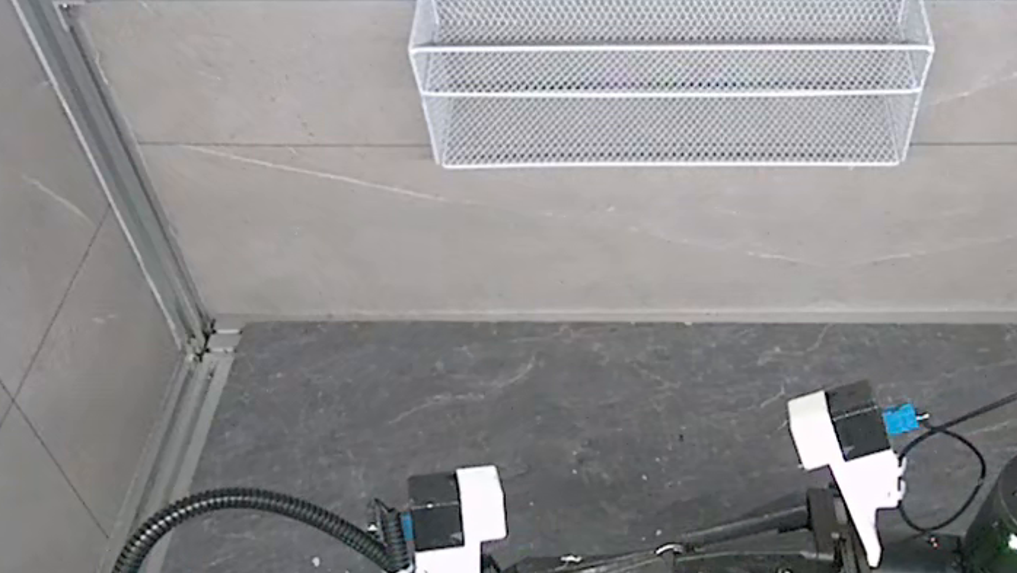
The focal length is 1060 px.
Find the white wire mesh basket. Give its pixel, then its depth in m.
(571, 92), 0.946 m
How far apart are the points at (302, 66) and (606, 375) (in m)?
0.438
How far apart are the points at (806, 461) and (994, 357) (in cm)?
72.4
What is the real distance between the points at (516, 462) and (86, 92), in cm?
53.6
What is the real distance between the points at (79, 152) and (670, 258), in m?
0.607
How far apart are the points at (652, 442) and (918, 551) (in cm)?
56.6
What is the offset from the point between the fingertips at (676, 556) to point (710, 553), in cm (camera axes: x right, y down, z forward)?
1.8, -0.4, -1.8
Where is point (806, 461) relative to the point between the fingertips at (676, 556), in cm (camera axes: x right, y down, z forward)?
6.6, -5.5, -4.8
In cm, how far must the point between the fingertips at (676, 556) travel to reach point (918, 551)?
13.3
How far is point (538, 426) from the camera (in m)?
1.136
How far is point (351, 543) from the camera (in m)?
0.520
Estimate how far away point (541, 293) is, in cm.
124.1
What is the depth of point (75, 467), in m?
1.027
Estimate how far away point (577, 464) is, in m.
1.101
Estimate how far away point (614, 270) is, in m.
1.209
